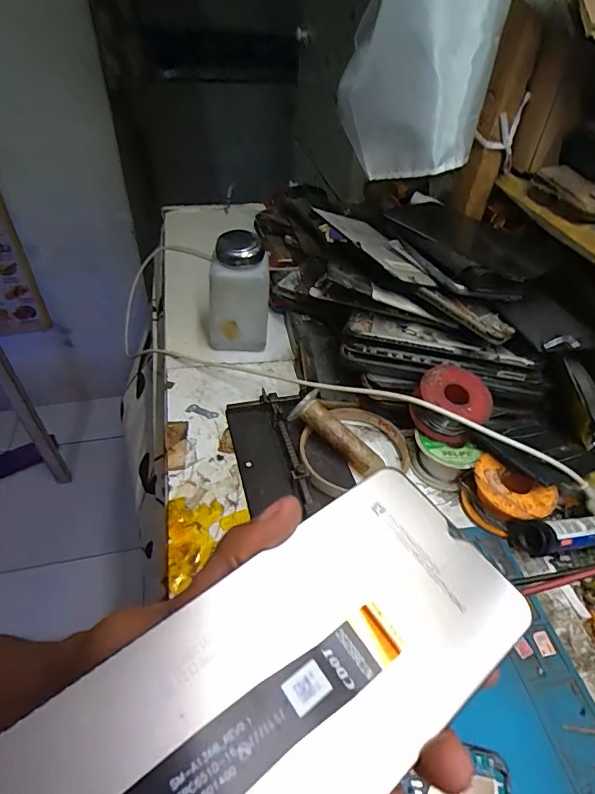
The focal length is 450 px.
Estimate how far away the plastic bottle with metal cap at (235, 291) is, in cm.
41.0
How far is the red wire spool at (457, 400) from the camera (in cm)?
33.9
